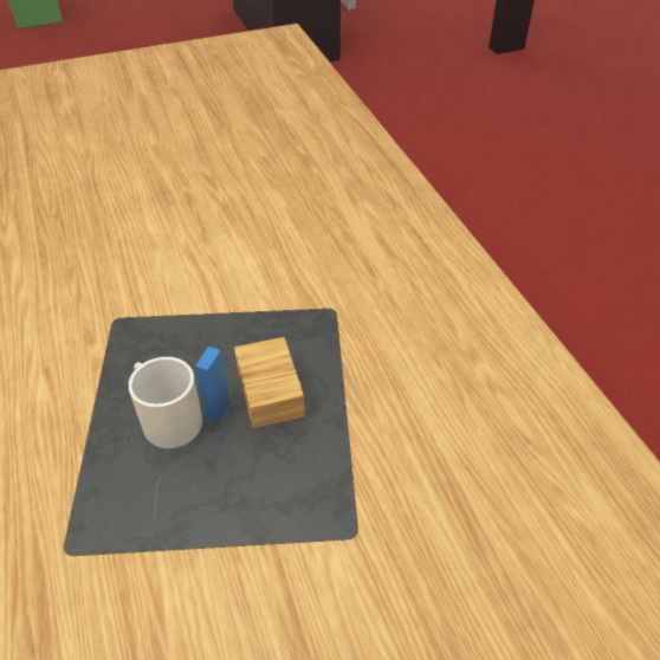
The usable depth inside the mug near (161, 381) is 0.095 m.
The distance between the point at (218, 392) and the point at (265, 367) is 0.082 m.
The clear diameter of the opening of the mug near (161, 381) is 0.080 m.
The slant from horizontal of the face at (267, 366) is 0 degrees.
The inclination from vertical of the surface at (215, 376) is 0 degrees.
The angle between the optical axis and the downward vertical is 44 degrees.
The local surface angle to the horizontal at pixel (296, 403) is 89 degrees.
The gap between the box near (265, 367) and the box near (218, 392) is 0.024 m.
